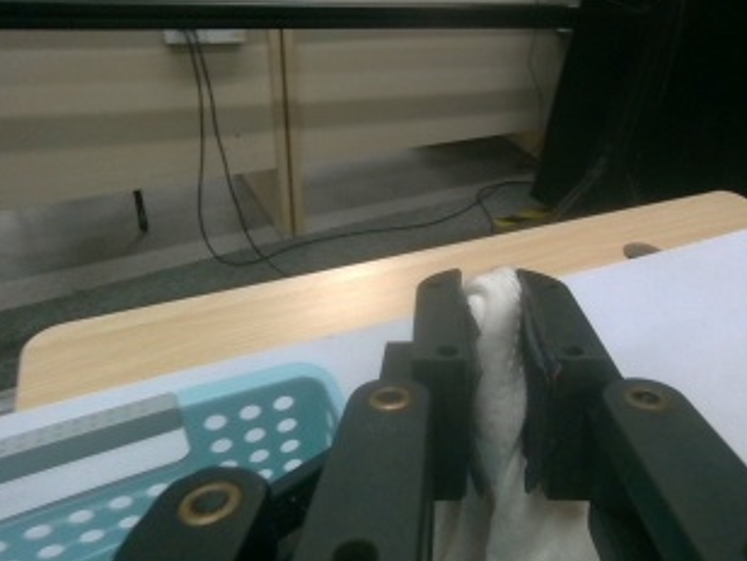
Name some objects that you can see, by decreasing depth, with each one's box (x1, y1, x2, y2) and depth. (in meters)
1. black cable: [184, 29, 532, 276], 1.153 m
2. white power socket: [164, 29, 247, 46], 1.148 m

